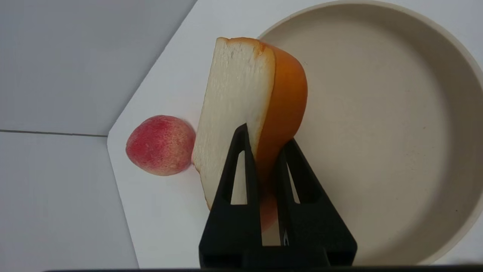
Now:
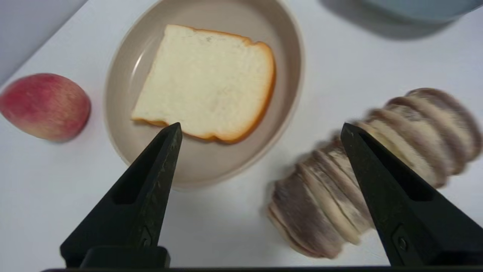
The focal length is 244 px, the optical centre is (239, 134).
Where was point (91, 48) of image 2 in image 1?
[190, 75]
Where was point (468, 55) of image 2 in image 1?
out of view
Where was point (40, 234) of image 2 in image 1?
[167, 249]
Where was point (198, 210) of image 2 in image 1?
out of view
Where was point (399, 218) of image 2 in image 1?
on the gripper
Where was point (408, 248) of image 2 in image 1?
on the gripper
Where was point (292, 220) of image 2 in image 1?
out of view
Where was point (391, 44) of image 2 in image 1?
out of view
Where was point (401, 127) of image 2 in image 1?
out of view
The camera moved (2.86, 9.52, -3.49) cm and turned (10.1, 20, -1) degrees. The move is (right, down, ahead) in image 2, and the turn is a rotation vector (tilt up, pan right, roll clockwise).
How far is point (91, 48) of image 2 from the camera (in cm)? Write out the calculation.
Match in image 1: (190, 75)
Lens distortion: small
Without the rotation = (190, 75) rotated by (-10.1, -20, 1) degrees = (94, 113)
Parallax in y = 113 - 48 = 65 px
Pixels from centre = 113 - 134 = -21 px
Depth = (focal length × move down - pixels from centre × move ahead) / parallax = (244 × 9.52 - (-21) × (-3.49)) / 65 = (2322.88 - 73.29) / 65 = 2249.59 / 65 = 34.6 cm
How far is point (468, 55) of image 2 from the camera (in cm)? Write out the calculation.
Match in image 1: out of view, so can't triangulate
Depth ≈ 19.1 cm
